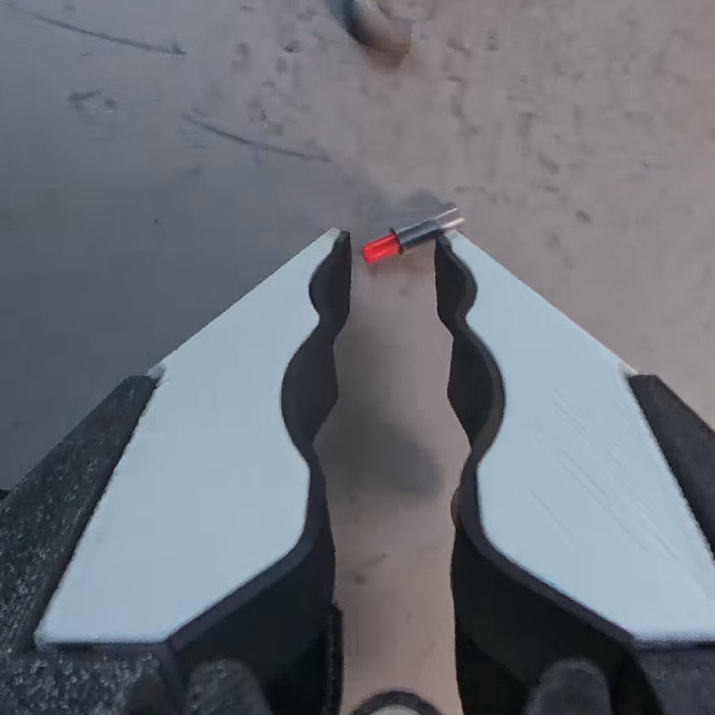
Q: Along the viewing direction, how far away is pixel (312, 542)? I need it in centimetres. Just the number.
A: 7.4
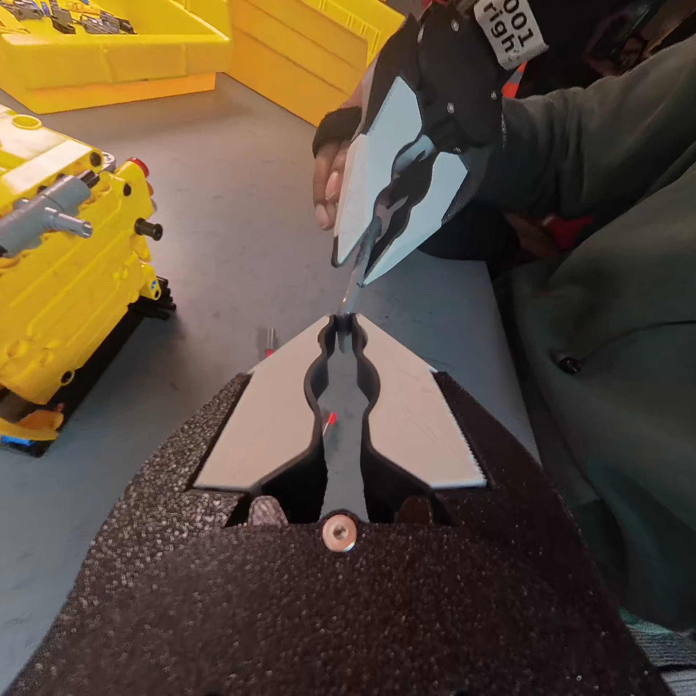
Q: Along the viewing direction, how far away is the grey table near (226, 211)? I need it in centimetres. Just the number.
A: 25.3
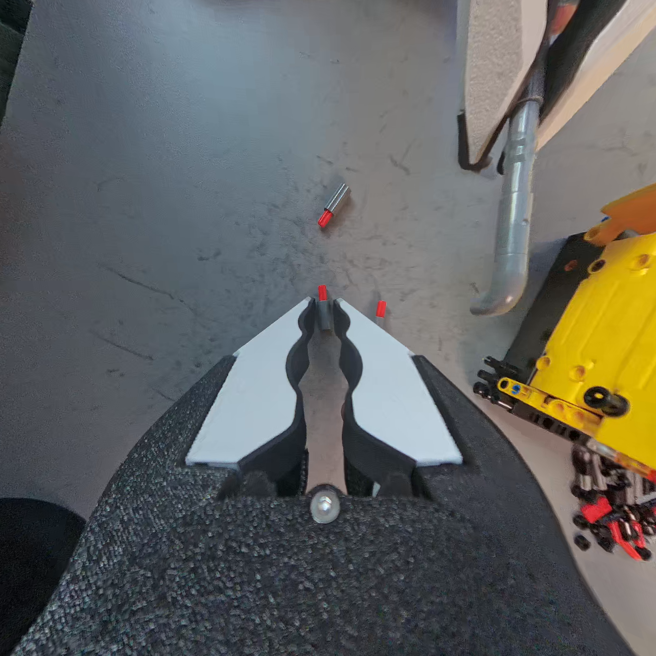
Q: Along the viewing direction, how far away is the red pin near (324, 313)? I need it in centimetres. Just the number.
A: 15.3
